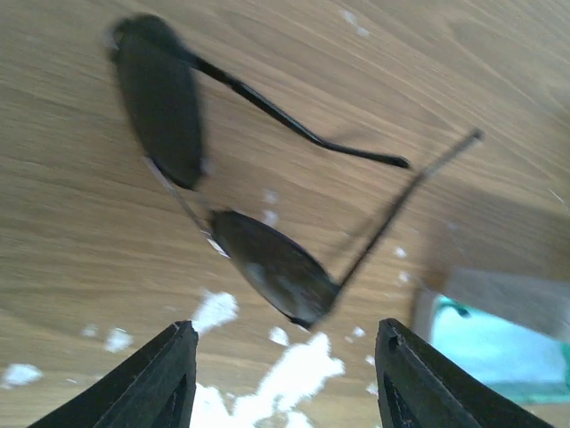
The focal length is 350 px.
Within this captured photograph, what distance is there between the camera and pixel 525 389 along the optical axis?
0.796ft

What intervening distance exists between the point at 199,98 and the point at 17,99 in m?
0.078

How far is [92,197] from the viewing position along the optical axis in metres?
0.141

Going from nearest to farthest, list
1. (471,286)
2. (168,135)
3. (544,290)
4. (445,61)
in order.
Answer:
(168,135)
(544,290)
(471,286)
(445,61)

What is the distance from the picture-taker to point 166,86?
115 mm

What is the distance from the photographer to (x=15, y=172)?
131mm

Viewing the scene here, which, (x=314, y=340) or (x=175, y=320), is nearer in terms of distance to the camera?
(x=175, y=320)

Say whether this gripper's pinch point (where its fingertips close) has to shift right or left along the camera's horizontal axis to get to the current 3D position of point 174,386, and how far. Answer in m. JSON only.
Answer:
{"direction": "left", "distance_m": 0.026}

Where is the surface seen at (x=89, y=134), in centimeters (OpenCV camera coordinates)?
(-7.9, -3.4, 14.2)

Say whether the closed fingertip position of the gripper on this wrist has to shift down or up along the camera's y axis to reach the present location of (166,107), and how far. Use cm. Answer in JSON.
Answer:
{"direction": "up", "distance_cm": 7.2}

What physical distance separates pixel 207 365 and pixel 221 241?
0.058 m

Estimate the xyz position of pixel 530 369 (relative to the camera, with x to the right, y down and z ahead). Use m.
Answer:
(0.176, 0.108, 0.247)

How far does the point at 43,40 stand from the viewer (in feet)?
0.447

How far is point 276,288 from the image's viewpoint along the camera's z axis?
0.133 m

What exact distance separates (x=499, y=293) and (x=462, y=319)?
67 mm

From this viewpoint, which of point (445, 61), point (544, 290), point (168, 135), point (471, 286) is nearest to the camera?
point (168, 135)

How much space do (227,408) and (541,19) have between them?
0.354m

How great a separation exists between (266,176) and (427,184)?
0.349 ft

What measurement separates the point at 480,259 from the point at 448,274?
31mm

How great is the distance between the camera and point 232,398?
161 millimetres

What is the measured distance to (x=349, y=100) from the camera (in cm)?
19.4

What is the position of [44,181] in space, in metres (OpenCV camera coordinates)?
(-0.093, -0.014, 0.135)

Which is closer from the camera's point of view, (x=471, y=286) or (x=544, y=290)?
(x=544, y=290)

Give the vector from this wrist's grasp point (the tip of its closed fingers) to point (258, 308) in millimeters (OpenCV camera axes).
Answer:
(-13, 9, 73)

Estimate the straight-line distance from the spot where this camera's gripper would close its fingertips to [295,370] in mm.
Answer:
90

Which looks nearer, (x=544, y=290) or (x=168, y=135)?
(x=168, y=135)

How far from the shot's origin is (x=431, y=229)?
21.6 cm
